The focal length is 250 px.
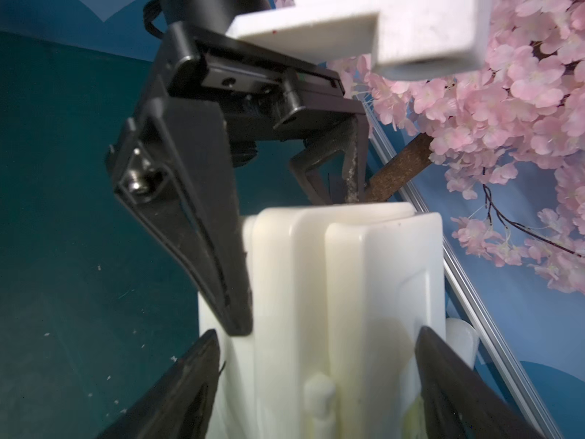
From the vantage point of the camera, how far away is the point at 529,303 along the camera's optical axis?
42.0 cm

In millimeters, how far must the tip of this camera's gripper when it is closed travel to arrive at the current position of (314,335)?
18

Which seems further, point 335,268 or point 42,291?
point 42,291

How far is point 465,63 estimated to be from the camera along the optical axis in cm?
7.8

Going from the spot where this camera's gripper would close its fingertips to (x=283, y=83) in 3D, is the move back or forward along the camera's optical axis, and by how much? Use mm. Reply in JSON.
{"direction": "forward", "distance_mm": 25}

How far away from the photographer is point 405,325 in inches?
3.53

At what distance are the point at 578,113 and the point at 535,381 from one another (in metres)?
0.462

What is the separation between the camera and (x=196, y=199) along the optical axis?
9.1 cm

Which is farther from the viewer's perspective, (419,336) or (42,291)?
(42,291)

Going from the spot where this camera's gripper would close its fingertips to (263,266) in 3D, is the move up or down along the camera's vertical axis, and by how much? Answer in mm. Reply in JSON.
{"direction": "up", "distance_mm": 31}

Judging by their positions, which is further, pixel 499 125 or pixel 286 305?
pixel 499 125

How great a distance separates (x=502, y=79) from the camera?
23.9 centimetres

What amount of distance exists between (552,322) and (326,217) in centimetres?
56.4

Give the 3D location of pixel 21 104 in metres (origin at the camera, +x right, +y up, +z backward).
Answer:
(-0.375, 0.150, -0.369)

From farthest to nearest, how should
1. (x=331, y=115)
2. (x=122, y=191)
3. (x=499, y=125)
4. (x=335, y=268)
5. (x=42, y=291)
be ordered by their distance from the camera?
1. (x=42, y=291)
2. (x=499, y=125)
3. (x=331, y=115)
4. (x=122, y=191)
5. (x=335, y=268)

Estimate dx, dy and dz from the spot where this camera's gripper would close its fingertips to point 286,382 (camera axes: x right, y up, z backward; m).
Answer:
(-0.010, -0.004, 0.012)

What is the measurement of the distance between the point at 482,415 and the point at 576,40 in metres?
0.328

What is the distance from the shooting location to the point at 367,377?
0.251 feet

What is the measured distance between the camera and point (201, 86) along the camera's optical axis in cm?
10.6

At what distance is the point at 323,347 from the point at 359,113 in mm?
128

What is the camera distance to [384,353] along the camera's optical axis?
8.1cm

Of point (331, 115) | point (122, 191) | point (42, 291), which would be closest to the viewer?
point (122, 191)

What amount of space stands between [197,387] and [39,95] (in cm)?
50.2

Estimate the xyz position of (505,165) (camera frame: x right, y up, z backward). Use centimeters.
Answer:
(30.6, 7.2, -32.5)

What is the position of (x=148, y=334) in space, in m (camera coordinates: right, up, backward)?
(-0.167, -0.125, -0.310)

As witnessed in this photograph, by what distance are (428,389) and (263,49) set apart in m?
0.148

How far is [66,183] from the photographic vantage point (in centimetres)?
34.7
